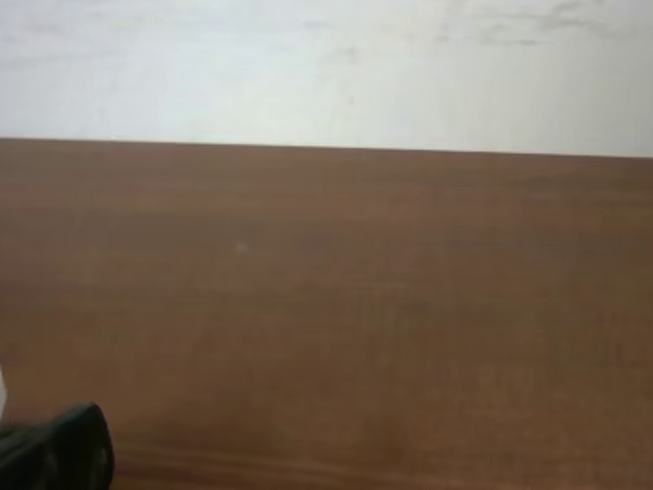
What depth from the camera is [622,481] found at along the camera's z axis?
271 mm

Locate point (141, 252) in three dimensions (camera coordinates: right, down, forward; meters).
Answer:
(-0.137, 0.005, 0.476)

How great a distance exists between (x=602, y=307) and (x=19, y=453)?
0.374 metres

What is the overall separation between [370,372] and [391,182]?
25.0cm

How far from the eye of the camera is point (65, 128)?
0.676 meters

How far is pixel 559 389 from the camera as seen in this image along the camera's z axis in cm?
32.4

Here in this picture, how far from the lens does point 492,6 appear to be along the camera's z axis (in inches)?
20.82

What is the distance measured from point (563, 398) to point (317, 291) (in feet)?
0.579

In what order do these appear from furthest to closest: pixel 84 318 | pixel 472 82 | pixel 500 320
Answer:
pixel 472 82 → pixel 84 318 → pixel 500 320

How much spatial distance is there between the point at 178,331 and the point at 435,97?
1.119 ft

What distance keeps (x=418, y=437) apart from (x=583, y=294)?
0.169m

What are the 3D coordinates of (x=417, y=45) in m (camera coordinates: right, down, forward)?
(0.087, -0.190, 0.560)

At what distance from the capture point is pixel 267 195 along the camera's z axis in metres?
0.547

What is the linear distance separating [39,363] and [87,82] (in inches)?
14.29

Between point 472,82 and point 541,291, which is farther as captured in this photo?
point 472,82

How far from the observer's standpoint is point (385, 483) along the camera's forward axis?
11.16 inches

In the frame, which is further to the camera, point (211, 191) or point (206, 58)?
point (206, 58)

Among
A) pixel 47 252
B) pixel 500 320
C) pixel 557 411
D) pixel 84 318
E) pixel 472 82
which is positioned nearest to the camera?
pixel 557 411

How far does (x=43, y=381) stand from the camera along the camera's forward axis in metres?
0.364

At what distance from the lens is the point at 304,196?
0.539 m

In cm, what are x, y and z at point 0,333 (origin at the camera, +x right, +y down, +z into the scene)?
(-19.9, 5.5, 40.3)

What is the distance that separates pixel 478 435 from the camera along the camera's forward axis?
30.2 centimetres

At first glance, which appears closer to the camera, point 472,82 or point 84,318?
point 84,318
